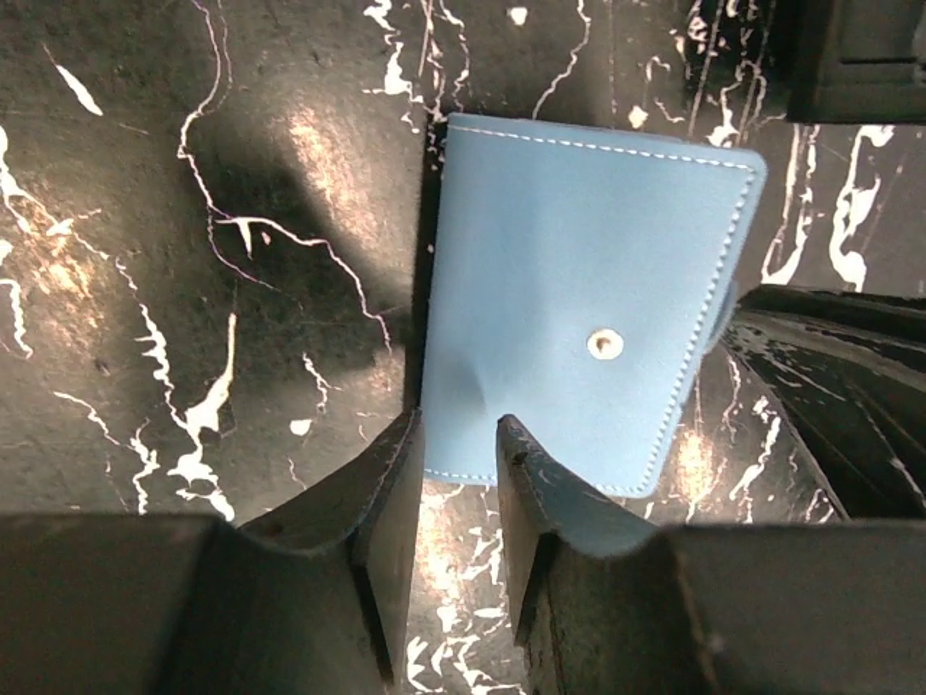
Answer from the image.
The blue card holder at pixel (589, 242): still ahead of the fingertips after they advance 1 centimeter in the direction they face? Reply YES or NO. YES
